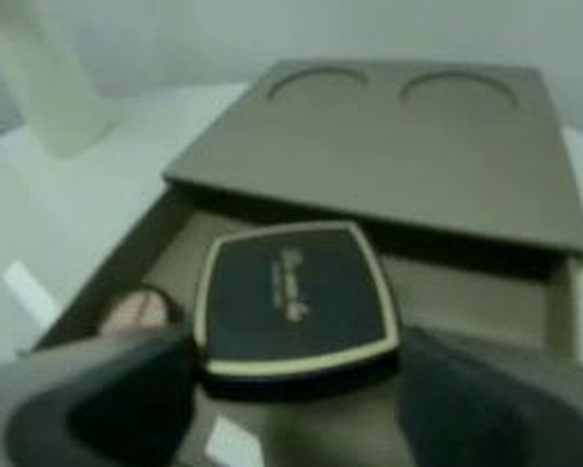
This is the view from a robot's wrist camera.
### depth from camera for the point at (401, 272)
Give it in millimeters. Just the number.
188

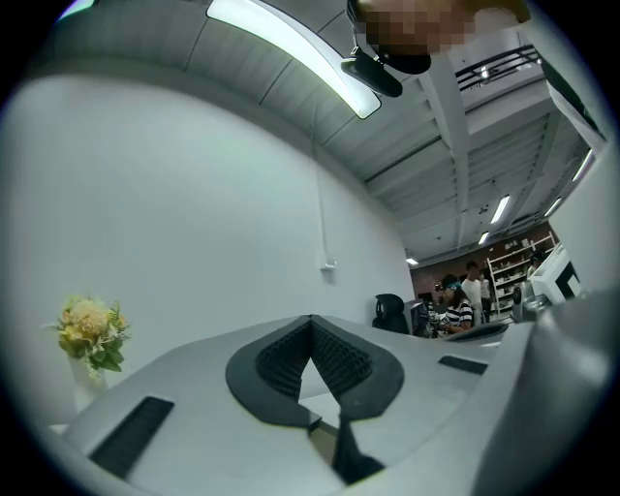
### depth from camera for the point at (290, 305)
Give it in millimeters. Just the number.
572

